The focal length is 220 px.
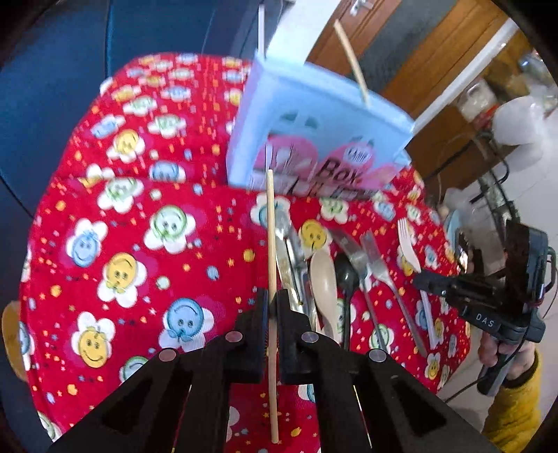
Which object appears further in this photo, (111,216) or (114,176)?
(114,176)

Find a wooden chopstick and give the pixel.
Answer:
[270,244]

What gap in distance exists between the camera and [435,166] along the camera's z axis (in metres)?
0.935

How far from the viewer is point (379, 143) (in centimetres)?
16.2

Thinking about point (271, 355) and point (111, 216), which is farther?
point (111, 216)

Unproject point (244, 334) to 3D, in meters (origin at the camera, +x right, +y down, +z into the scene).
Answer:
(-0.012, 0.040, 0.082)

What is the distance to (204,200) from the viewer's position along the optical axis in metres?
0.171

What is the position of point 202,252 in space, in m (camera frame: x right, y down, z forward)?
(-0.053, 0.010, 0.152)

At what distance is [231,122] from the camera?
0.728 feet

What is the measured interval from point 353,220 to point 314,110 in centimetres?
12.9

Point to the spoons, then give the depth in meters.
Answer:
[324, 279], 0.171 meters

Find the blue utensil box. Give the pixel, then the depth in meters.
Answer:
[314, 115], 0.133 meters

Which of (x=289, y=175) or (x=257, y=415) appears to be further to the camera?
(x=289, y=175)

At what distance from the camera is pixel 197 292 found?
14.0 centimetres

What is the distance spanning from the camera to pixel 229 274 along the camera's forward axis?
153 millimetres

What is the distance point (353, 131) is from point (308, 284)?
0.127 metres

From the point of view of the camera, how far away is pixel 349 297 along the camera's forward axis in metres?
0.176

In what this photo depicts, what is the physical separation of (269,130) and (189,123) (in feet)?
0.385

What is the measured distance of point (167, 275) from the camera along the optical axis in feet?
0.447

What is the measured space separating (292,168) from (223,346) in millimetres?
149
